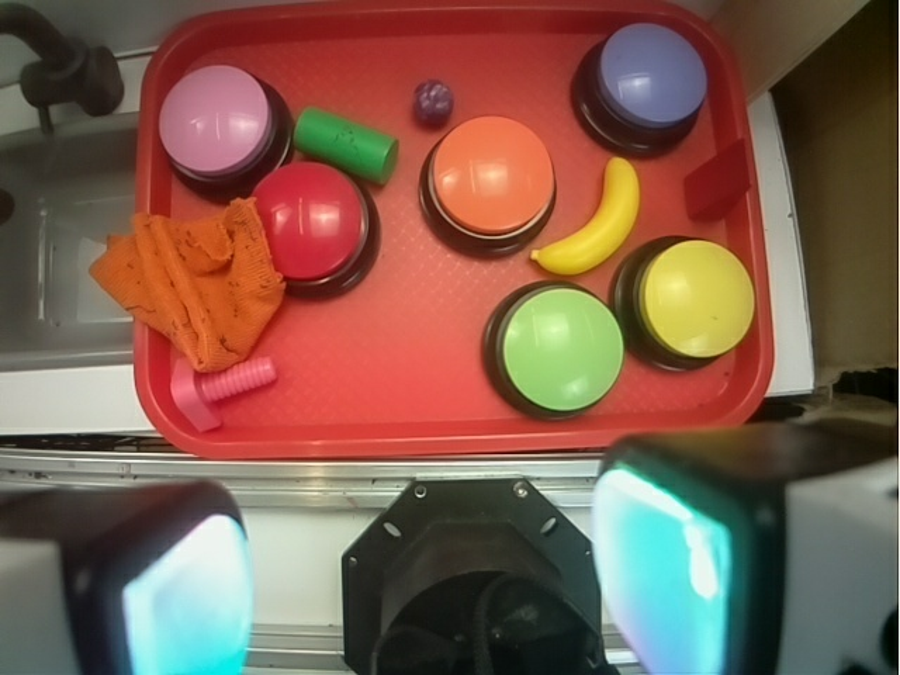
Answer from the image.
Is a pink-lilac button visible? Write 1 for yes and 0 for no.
1
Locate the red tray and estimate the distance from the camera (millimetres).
(452, 422), 296 millimetres
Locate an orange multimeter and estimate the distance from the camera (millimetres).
not visible
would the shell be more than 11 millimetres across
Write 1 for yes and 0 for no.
not in the image
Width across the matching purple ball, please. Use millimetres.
26 millimetres
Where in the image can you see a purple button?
(653, 73)
